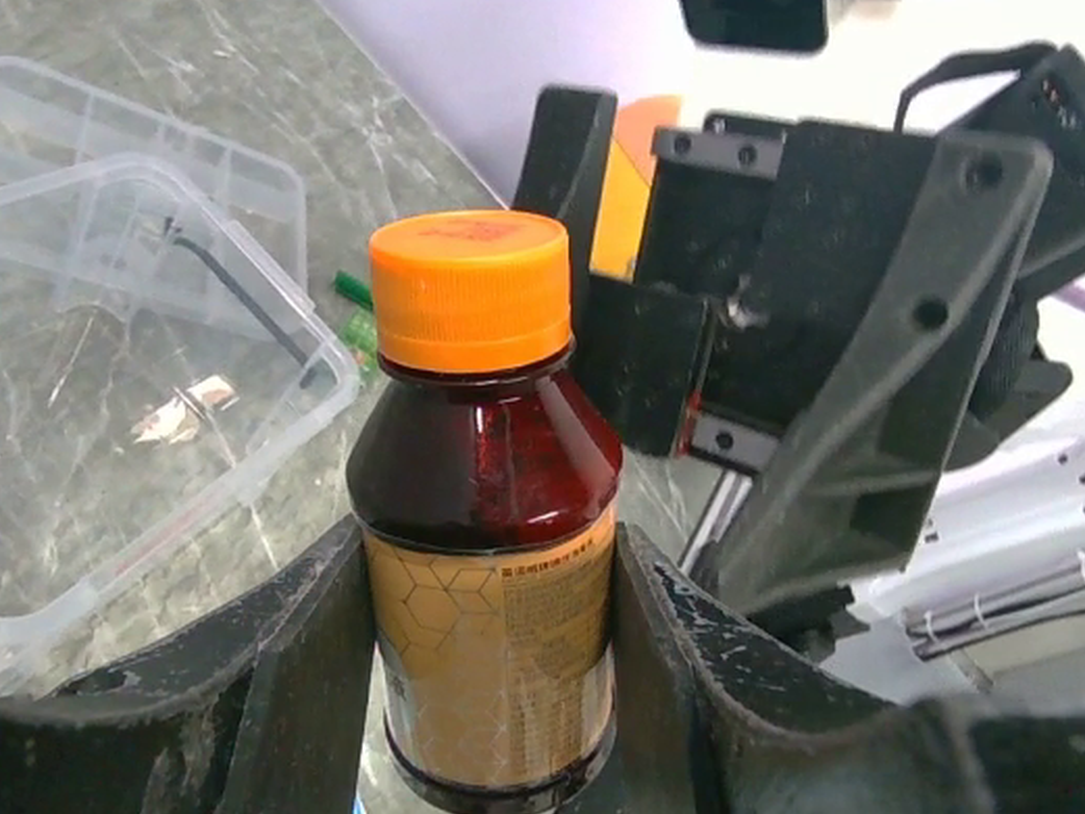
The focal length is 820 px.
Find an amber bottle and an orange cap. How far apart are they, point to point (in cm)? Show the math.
Amber bottle: at (482, 471), depth ≈ 11.2 cm
Orange cap: at (473, 288), depth ≈ 10.4 cm
Offset in the image plane ≈ 2.4 cm
Depth offset = 11.2 − 10.4 = 0.8 cm
Straight-line distance = √(offset in the image plane² + depth offset²) = √(2.4² + 0.8²) = 2.5 cm
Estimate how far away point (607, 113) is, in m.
0.222
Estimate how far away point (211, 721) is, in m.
0.068
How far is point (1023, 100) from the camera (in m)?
0.235
